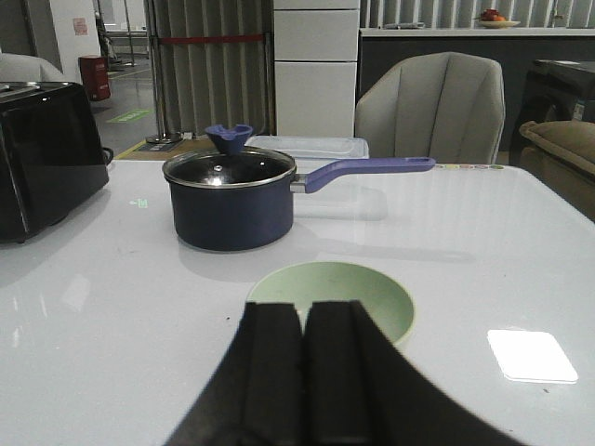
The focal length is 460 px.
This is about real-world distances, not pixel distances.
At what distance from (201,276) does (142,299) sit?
0.07 meters

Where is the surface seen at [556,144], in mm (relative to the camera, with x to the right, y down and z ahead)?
(833, -216, 1470)

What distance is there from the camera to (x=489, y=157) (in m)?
1.39

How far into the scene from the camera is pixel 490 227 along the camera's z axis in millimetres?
639

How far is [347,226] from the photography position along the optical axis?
2.106ft

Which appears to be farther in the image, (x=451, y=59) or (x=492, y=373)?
(x=451, y=59)

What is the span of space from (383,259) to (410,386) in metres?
0.48

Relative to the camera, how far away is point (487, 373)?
37.5cm

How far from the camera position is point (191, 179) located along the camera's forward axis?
23.90 inches

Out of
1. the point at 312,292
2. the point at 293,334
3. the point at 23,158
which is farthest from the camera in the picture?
the point at 23,158

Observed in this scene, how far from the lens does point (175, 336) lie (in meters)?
0.42

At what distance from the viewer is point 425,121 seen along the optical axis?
1579 mm

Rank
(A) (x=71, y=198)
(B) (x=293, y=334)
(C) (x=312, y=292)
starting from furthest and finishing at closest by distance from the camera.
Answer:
(A) (x=71, y=198) → (C) (x=312, y=292) → (B) (x=293, y=334)

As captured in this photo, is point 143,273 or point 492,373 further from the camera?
point 143,273

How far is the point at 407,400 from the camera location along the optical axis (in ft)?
0.25

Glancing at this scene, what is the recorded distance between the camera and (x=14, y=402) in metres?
0.35

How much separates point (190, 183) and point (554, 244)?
0.46 meters

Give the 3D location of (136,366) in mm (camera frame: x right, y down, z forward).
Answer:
(-132, 128, 384)

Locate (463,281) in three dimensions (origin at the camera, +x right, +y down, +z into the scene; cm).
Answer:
(18.6, 7.6, 50.7)

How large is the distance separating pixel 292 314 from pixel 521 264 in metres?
0.51

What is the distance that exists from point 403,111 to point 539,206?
3.097 ft

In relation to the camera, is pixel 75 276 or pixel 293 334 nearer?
pixel 293 334

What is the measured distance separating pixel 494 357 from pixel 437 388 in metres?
0.36
